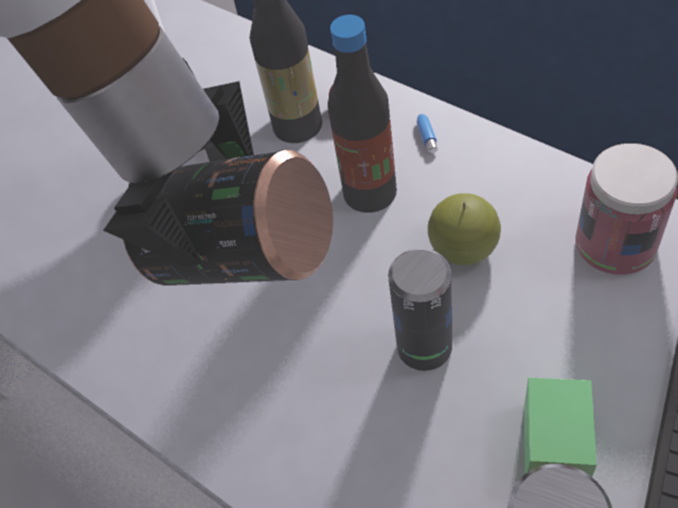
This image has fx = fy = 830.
The distance between the lens and pixel column 575, row 180 is 895mm.
The distance between the lens and the bottle at pixel column 360, row 122 is 789mm.
The distance between the lens and pixel column 251, row 293 is 861mm.
The distance between the lens and the plug at pixel column 427, row 132 is 939mm.
The distance between the lens and the jar at pixel column 625, row 209 is 739mm.
The distance between the lens and the block at pixel column 559, row 424 is 683mm.
The estimated depth of pixel column 295, row 56 from the camera is 873mm.
Pixel column 537, row 411 is at a depth of 692mm.
